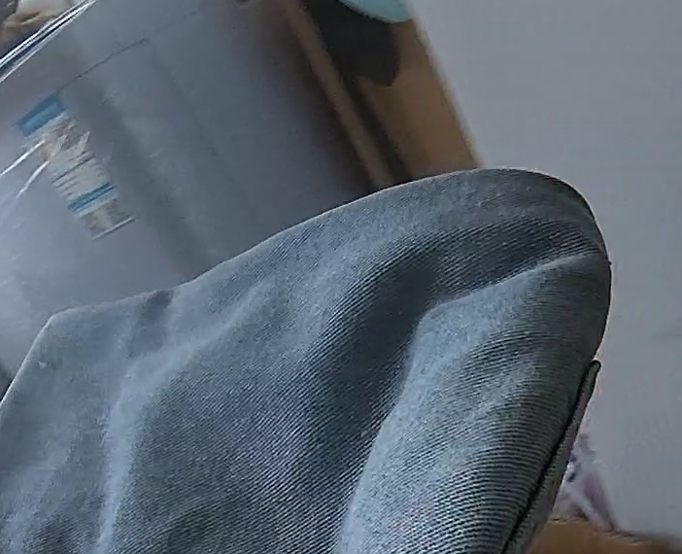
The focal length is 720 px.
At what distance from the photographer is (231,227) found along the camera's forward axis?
2.364 feet

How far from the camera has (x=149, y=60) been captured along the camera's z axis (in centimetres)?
69.0

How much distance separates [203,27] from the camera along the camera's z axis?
0.752 m

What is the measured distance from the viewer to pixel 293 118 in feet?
2.670

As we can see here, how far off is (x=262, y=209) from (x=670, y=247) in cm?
45.2

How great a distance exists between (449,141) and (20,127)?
0.433 m

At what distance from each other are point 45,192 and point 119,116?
0.386 ft

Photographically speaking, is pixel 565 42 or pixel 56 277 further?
pixel 56 277

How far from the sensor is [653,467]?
18.88 inches

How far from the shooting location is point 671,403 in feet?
1.471

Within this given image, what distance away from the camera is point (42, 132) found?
0.660 metres

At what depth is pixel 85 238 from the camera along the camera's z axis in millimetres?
713

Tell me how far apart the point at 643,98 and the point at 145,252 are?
49.6 cm

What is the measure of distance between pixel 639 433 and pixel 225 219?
44.1cm

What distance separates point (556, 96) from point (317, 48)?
0.431 metres

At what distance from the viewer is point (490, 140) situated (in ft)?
1.376

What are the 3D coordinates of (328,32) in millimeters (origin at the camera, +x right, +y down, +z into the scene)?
(-16, -260, 738)

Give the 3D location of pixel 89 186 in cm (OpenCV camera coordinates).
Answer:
(-24.5, -9.6, 67.9)

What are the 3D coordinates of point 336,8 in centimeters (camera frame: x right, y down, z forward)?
(-0.9, -28.0, 71.5)
